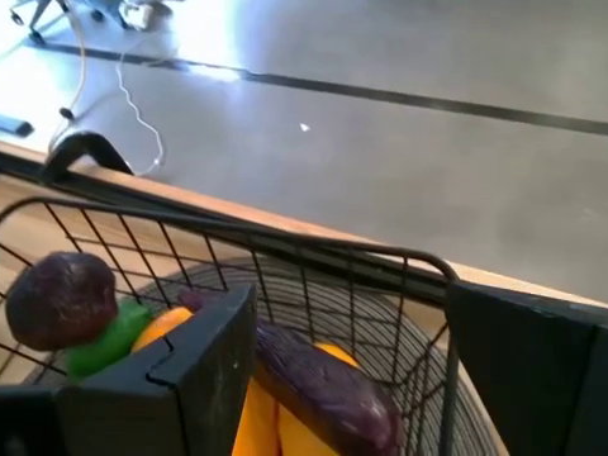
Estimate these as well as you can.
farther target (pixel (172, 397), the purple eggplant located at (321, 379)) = purple eggplant located at (321, 379)
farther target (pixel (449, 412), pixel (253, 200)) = pixel (253, 200)
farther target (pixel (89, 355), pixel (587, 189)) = pixel (587, 189)
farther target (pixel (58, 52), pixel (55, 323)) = pixel (58, 52)
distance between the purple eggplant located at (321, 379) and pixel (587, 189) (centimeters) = 146.2
